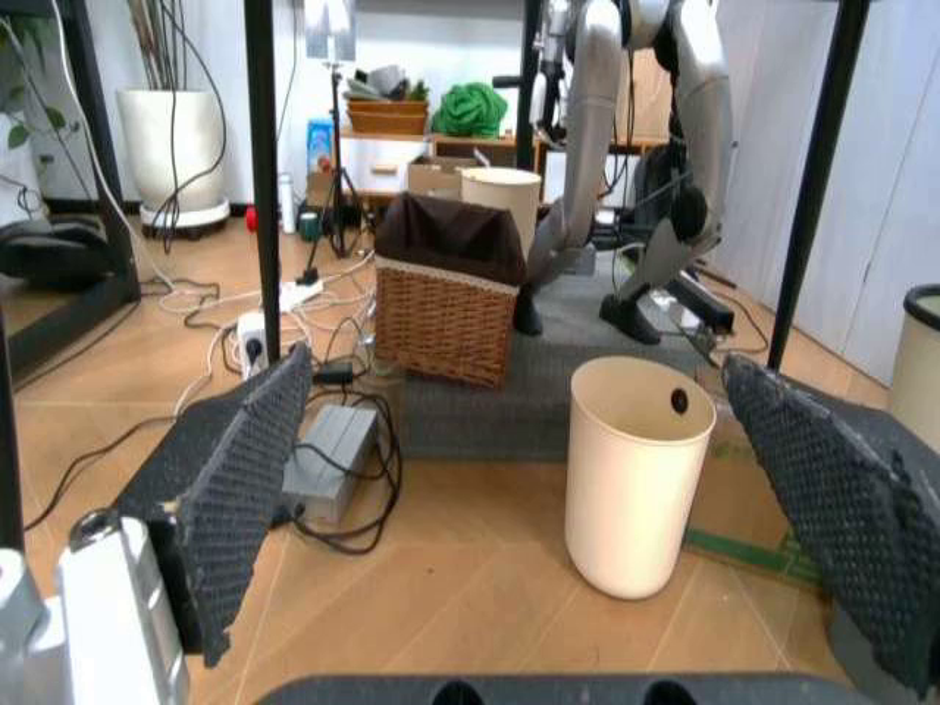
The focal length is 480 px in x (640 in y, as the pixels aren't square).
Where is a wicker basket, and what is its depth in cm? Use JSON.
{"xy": [445, 322], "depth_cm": 103.5}
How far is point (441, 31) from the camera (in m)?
2.46
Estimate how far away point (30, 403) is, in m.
1.17
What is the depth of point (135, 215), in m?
2.56
